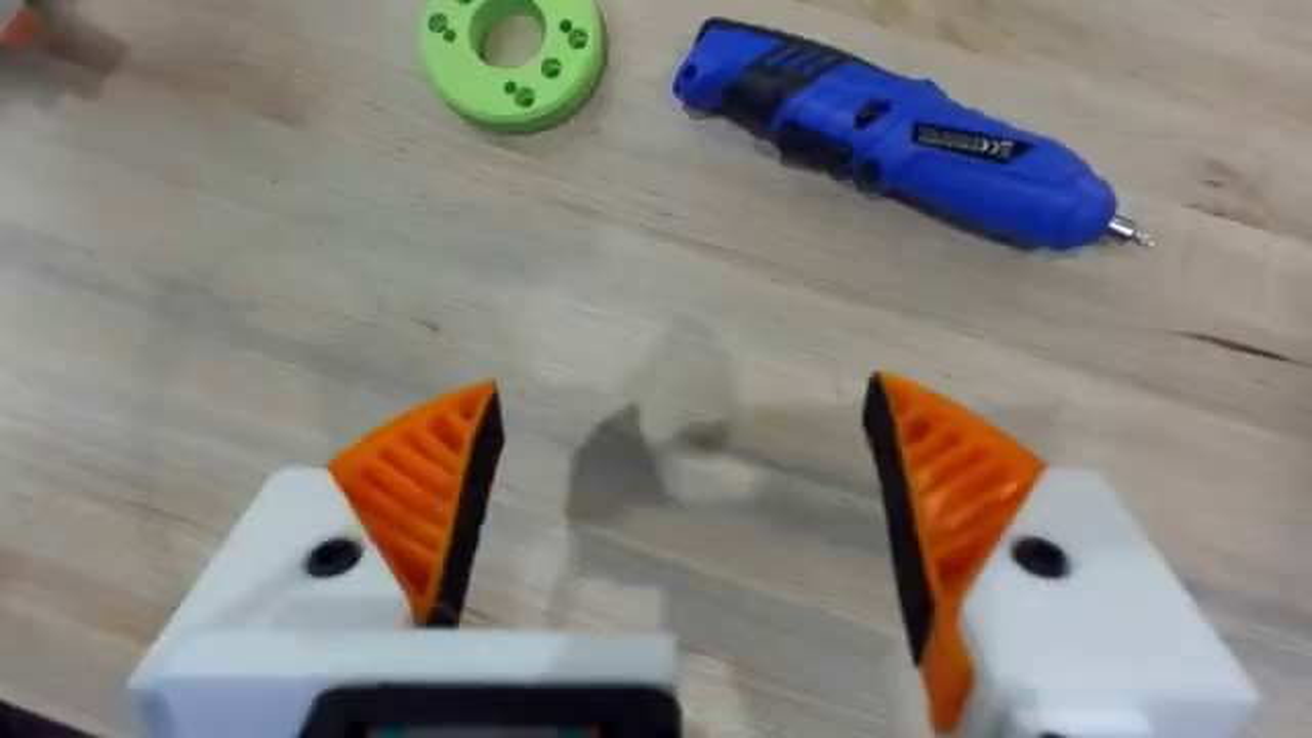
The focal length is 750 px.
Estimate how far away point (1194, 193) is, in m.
0.36
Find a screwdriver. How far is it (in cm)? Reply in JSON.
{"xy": [890, 134], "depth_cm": 32.8}
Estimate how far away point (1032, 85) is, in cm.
36.9
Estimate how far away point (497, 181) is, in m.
0.38
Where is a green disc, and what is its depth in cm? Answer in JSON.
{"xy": [513, 50], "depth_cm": 38.1}
